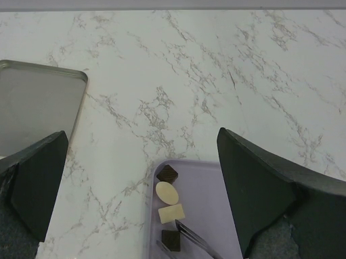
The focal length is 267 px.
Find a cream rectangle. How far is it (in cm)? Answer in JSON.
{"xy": [172, 213], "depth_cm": 38.7}
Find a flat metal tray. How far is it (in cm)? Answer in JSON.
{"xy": [19, 107], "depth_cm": 47.5}
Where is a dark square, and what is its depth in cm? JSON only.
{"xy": [167, 174], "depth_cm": 41.6}
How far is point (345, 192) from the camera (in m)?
0.062
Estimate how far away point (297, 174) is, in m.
0.084
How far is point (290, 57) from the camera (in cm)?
58.9
